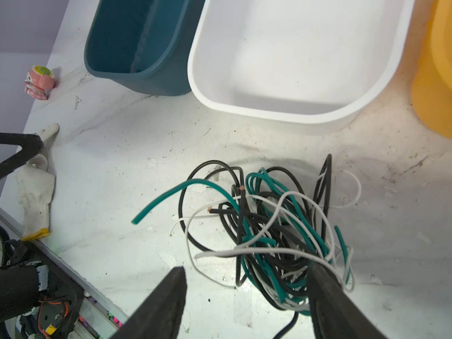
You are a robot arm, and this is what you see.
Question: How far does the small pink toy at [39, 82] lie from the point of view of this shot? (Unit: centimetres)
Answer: 37.9 centimeters

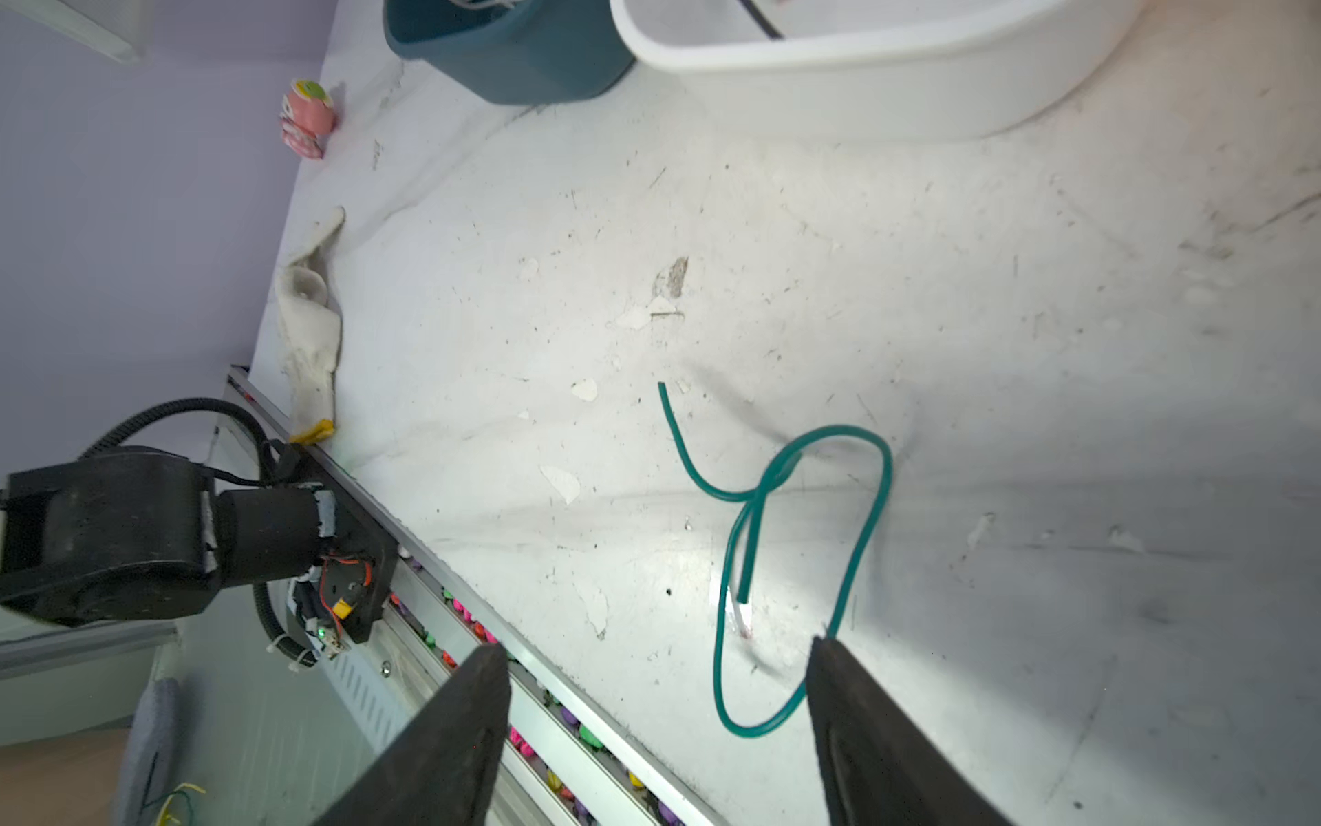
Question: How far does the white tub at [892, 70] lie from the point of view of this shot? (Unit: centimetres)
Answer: 12.0 centimeters

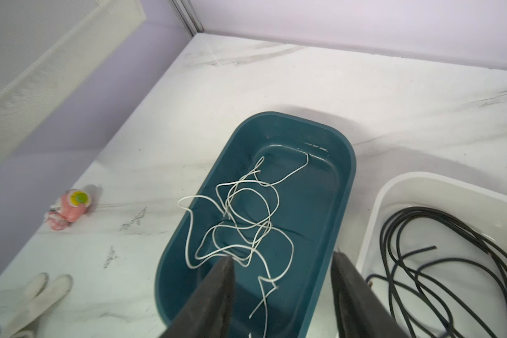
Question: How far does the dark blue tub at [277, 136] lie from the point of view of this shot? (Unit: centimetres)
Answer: 31.7 centimeters

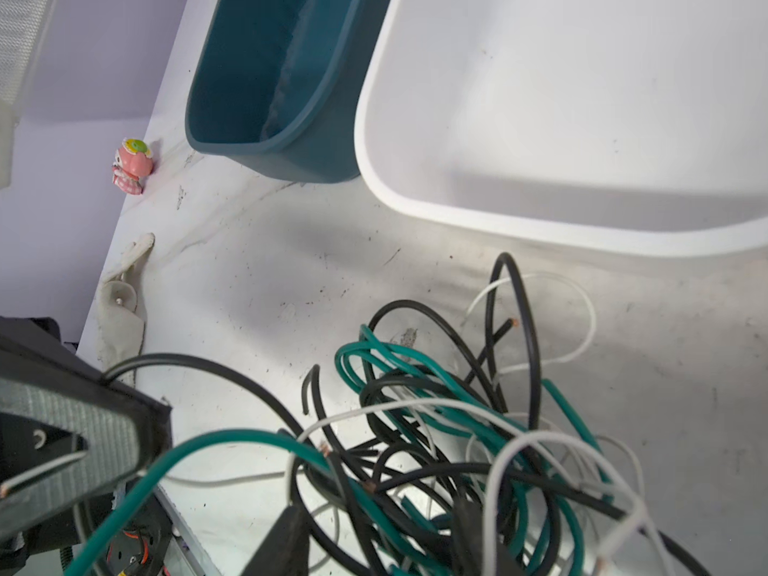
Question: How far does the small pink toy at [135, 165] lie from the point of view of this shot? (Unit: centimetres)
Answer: 44.0 centimeters

